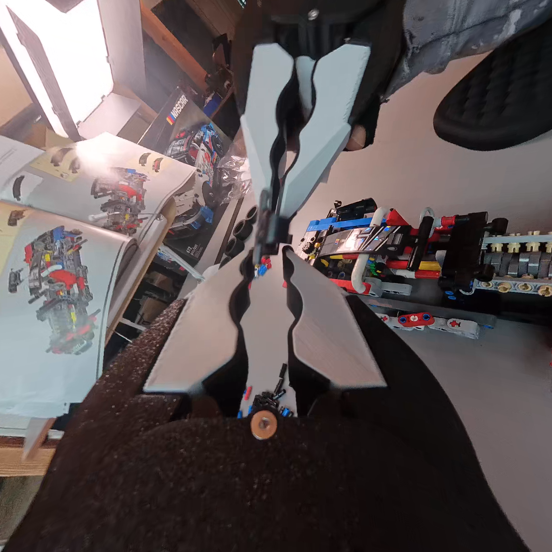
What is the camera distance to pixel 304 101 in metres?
0.150

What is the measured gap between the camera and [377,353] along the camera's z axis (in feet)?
0.239

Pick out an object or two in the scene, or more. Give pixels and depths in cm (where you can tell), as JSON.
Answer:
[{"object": "black chair", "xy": [501, 98], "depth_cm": 21.1}, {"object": "grey table", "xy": [448, 388]}, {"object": "open instruction booklet", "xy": [74, 268], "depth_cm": 29.3}, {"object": "panel", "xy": [273, 230], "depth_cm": 12.5}, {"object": "part-built brick car", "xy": [388, 247], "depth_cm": 16.6}]

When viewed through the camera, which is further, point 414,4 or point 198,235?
point 198,235

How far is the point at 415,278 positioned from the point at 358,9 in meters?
0.186

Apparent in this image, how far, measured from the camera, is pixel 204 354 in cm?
7.2

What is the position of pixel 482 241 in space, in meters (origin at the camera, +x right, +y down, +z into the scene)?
(0.129, -0.022, 0.145)

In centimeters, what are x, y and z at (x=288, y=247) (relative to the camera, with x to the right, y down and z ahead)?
(0.7, -1.7, 14.2)

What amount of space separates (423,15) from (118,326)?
197.6 cm

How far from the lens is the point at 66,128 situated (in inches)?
18.52

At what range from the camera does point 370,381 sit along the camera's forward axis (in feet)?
0.213

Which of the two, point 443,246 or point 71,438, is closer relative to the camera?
point 71,438

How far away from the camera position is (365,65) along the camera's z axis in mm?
118

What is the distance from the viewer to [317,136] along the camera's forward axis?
0.121 metres

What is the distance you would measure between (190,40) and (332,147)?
274.73 inches

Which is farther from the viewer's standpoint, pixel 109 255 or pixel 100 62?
pixel 100 62

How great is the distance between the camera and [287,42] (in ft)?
0.435

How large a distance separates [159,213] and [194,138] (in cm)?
36.3
